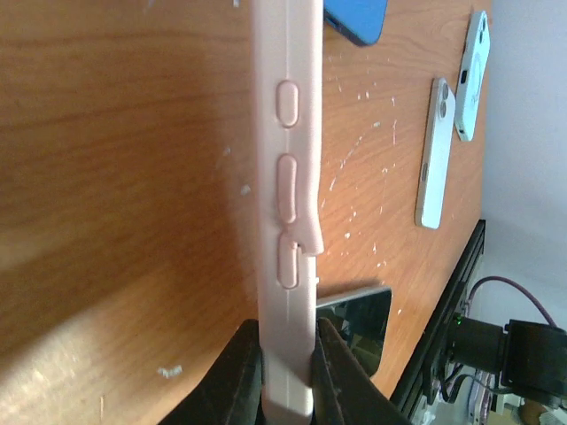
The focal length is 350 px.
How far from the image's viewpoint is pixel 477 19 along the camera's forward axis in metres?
0.419

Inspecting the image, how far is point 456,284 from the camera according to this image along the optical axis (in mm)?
513

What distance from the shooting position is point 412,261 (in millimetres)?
338

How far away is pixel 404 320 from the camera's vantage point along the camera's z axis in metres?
0.339

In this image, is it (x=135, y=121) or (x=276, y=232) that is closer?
(x=276, y=232)

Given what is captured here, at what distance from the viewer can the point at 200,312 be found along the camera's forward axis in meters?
0.131

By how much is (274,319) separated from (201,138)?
0.248 feet

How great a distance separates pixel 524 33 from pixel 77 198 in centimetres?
69.6

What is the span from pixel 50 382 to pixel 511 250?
0.787 metres

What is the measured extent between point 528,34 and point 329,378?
69.4cm

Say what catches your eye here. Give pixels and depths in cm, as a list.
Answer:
- case (288,176): 6.1 cm

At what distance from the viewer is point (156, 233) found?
0.368 feet

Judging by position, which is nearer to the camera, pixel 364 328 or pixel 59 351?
pixel 59 351

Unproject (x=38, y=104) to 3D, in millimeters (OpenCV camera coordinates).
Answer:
(-59, -26, 83)

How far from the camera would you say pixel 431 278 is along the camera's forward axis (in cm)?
41.0

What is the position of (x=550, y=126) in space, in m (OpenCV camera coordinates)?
(0.450, -0.146, 0.571)

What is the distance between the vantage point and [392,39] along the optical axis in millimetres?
245

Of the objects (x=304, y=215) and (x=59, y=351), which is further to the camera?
(x=59, y=351)
